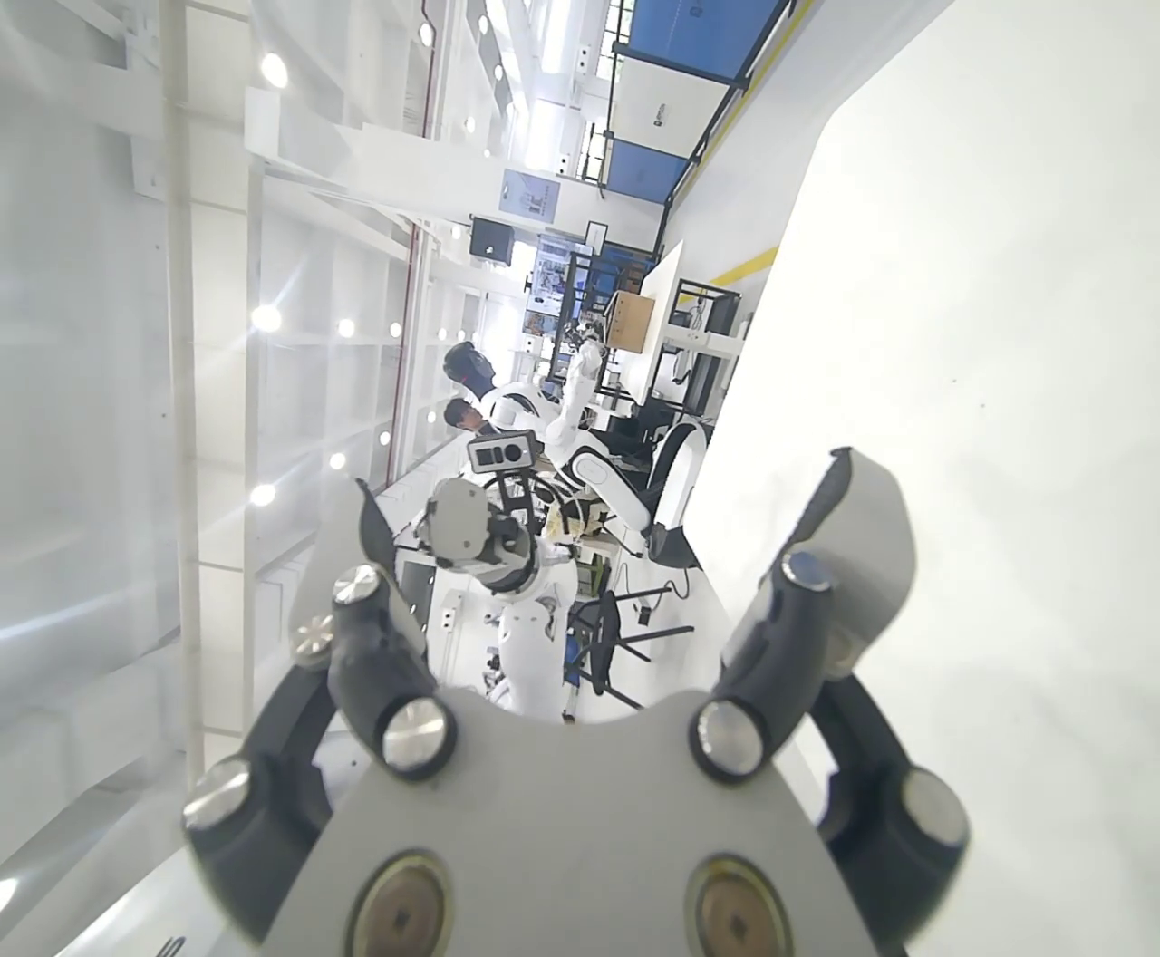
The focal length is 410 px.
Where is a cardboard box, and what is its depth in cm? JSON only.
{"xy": [630, 310], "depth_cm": 164.5}
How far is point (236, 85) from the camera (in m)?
2.51
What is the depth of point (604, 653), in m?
2.30
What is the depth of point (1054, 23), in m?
0.24
